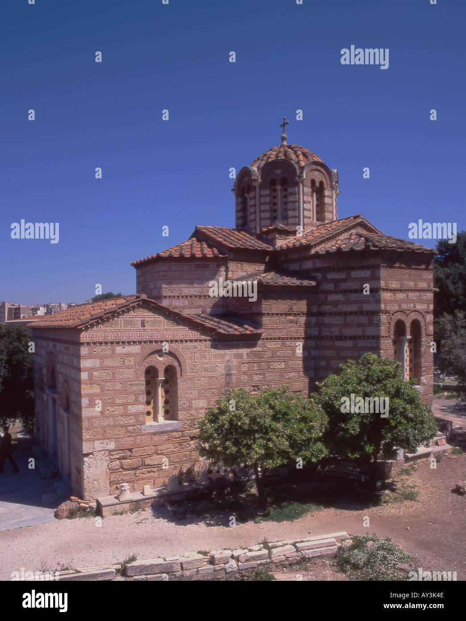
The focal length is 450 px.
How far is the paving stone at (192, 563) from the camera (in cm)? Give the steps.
Opposite edges: (180, 565), (204, 560)
Physical size ≈ 37.9 cm
Size in the image = √((204 - 180)² + (565 - 560)²) = 25 px
Distance from the camera = focal length · physical size / size in the image = 450 · 37.9 / 25 = 682.2 cm
